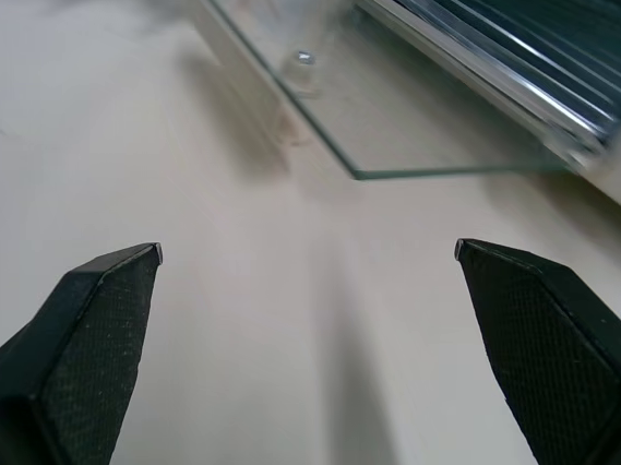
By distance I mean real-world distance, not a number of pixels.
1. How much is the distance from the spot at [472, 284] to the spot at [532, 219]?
130 millimeters
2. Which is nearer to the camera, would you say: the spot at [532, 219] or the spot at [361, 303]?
the spot at [361, 303]
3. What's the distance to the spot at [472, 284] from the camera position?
99 millimeters
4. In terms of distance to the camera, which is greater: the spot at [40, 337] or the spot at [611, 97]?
the spot at [611, 97]
